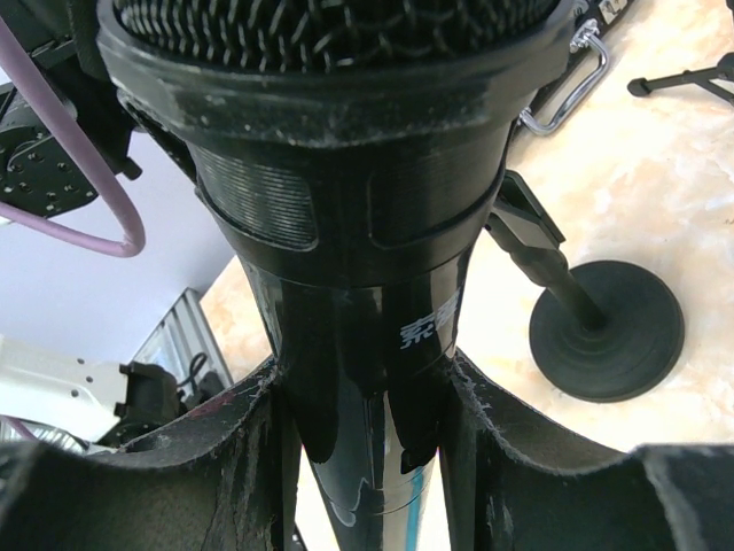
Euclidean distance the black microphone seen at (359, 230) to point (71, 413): 50.8 cm
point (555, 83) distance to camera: 49.1 cm
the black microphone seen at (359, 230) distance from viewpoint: 6.8 cm
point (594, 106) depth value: 46.5 cm
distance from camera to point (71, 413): 47.2 cm
